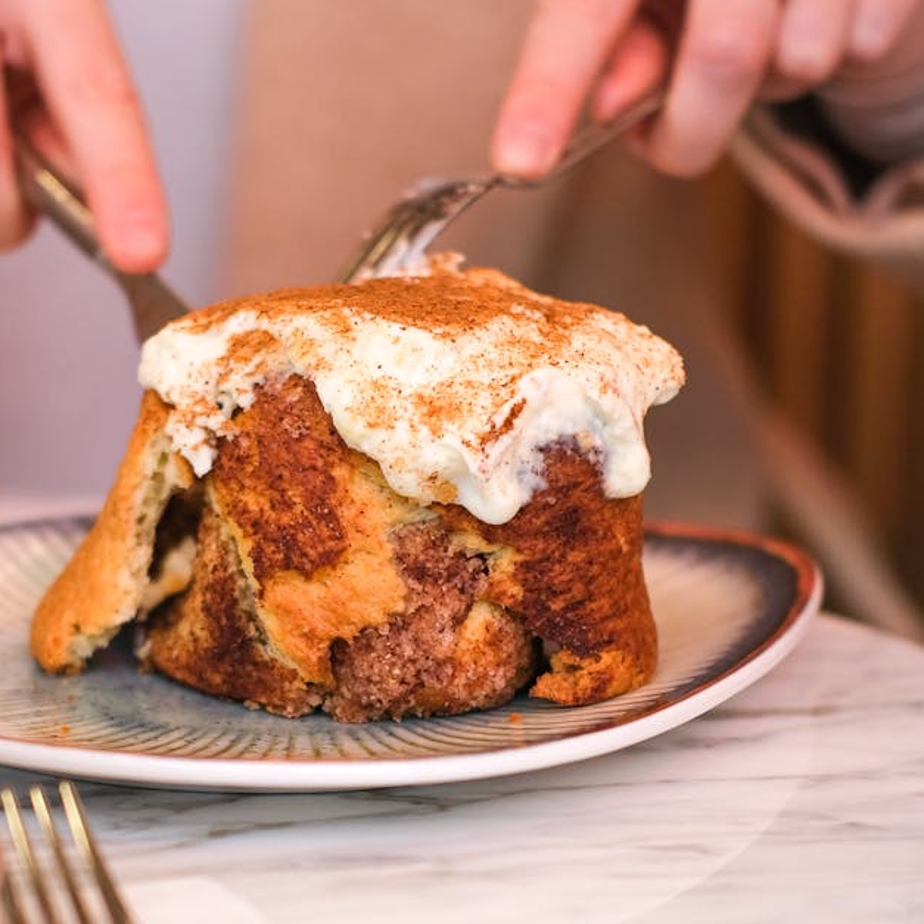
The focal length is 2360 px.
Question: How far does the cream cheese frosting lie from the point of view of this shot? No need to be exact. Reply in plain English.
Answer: Roughly 44 cm from the viewpoint.

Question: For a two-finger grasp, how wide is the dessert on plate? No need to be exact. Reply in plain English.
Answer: About 12 cm.

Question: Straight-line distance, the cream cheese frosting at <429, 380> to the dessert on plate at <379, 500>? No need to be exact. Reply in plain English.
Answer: Roughly 3 cm in a straight line.

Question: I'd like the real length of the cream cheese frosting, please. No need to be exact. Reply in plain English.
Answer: It comes to about 10 cm.

